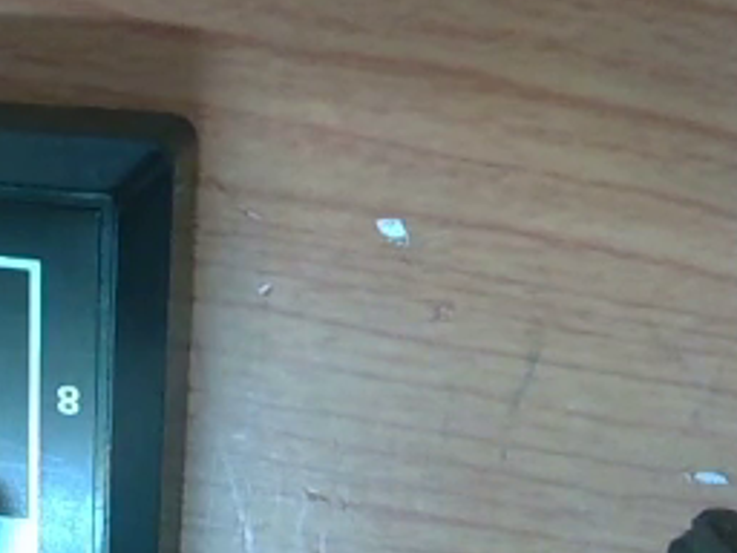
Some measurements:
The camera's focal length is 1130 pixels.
<question>How far from the camera would you say pixel (698, 228) is? Answer in a sentence.</question>
<answer>Its depth is about 13.5 centimetres.</answer>
<question>Distance of pixel (485, 312) from the lens? Answer in a sentence.</question>
<answer>The depth is 13.9 centimetres.</answer>
<question>camera to pixel (718, 82) distance pls
Answer in a sentence.</question>
<answer>I'd estimate 12.9 centimetres.</answer>
